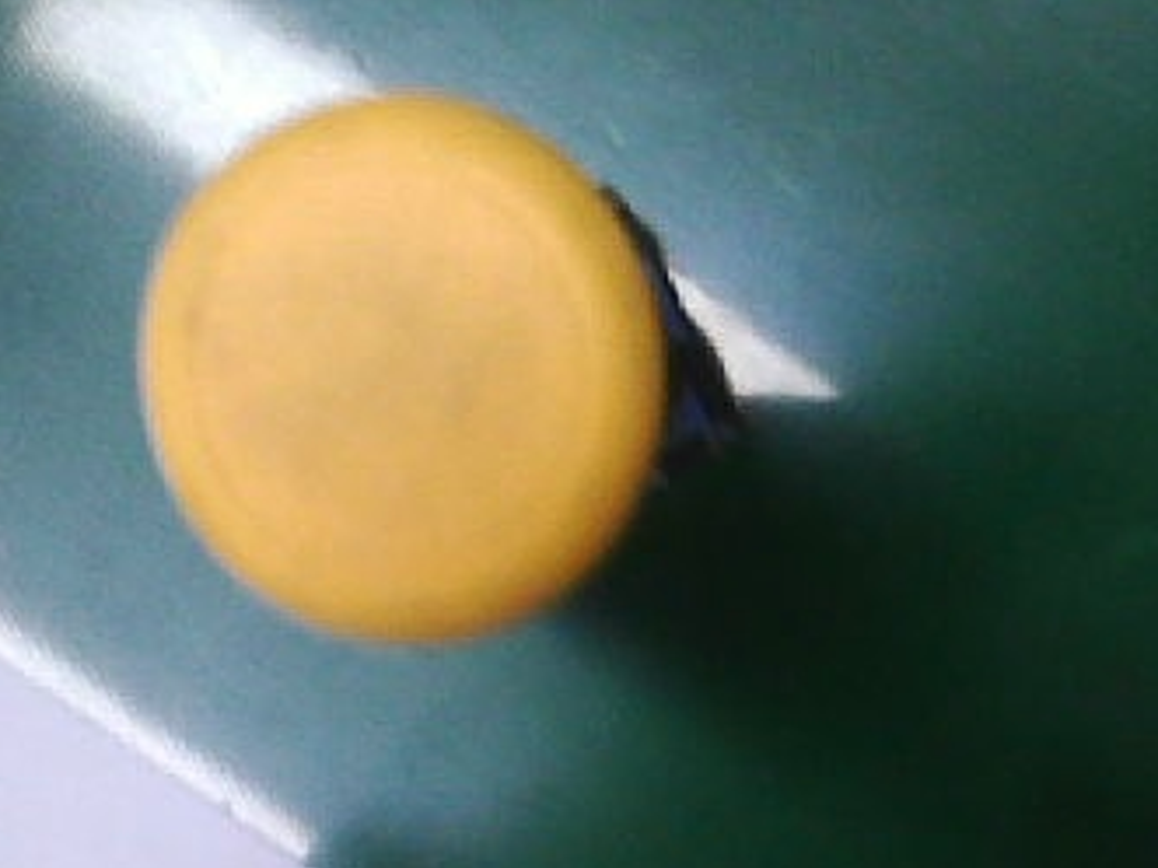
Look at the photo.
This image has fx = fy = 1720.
Please check if the yellow button's width goes beyond 1 centimeter. Return a boolean. Answer: True
